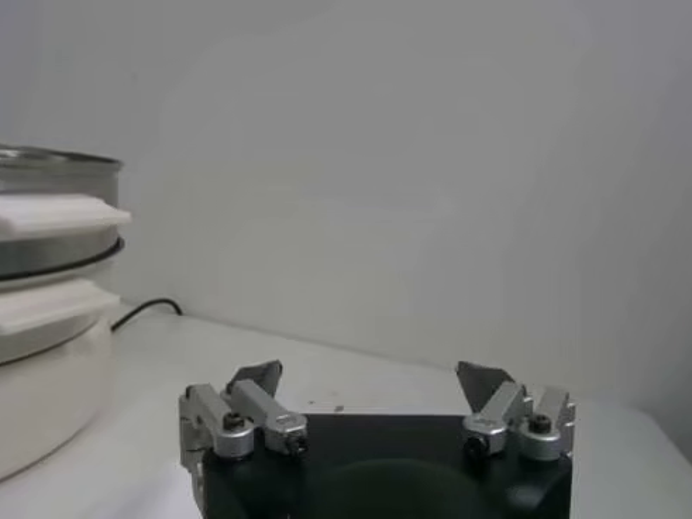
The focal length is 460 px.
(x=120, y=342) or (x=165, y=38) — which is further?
(x=165, y=38)

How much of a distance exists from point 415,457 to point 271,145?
0.522m

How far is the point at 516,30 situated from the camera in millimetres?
508

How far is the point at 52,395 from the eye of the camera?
336 millimetres

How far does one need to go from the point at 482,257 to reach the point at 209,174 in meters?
0.378

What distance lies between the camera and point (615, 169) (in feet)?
1.658

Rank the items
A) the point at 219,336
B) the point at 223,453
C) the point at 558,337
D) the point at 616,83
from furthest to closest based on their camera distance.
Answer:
1. the point at 219,336
2. the point at 558,337
3. the point at 616,83
4. the point at 223,453

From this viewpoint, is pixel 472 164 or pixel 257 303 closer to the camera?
pixel 472 164

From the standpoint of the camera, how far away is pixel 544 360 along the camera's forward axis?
562 millimetres

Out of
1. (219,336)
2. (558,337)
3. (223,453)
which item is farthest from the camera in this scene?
(219,336)

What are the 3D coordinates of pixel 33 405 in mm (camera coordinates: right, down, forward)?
(-219, 102, 322)

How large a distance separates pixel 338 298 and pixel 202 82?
1.116 feet

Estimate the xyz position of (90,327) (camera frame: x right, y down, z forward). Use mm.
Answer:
(-211, 56, 380)

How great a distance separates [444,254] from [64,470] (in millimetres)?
433

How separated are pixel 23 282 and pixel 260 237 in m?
0.351

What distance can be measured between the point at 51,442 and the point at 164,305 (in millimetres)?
348

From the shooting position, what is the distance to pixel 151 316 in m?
0.658

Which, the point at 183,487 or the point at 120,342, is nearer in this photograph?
the point at 183,487

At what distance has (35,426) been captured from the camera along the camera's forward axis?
12.86 inches

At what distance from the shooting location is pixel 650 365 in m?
0.533

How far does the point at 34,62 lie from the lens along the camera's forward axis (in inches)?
26.61

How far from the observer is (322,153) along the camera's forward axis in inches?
23.14

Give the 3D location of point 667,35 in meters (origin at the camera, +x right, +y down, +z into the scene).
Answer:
(0.334, -0.232, 0.473)
